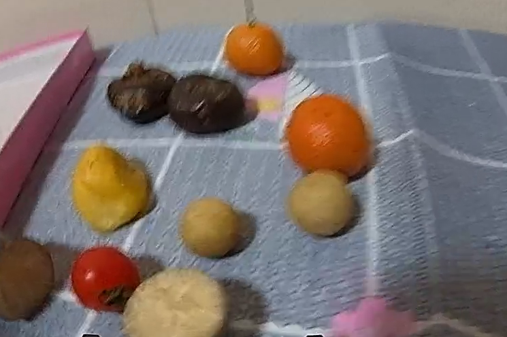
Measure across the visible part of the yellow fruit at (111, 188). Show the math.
Real size ≈ 3.7 cm
Opposite edges: (90, 228), (129, 157)
Size in pixels = sqrt((129 - 90)^2 + (228 - 157)^2) = 81 px
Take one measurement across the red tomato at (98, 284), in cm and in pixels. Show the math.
Real size ≈ 2.4 cm
Opposite edges: (84, 306), (120, 251)
Size in pixels = sqrt((120 - 84)^2 + (306 - 251)^2) = 66 px
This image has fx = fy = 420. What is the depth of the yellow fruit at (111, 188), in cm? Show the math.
Distance from the camera = focal length * real size / size in pixels = 420 * 3.7 / 81 = 19.2 cm
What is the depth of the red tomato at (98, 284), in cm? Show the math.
Distance from the camera = focal length * real size / size in pixels = 420 * 2.4 / 66 = 15.3 cm
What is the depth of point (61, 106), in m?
0.283
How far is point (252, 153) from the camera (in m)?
0.209
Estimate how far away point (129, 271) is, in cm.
14.7
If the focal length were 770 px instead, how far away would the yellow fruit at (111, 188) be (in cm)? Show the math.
Distance from the camera = focal length * real size / size in pixels = 770 * 3.7 / 81 = 35.2 cm
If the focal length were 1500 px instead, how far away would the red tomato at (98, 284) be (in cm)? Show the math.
Distance from the camera = focal length * real size / size in pixels = 1500 * 2.4 / 66 = 54.5 cm
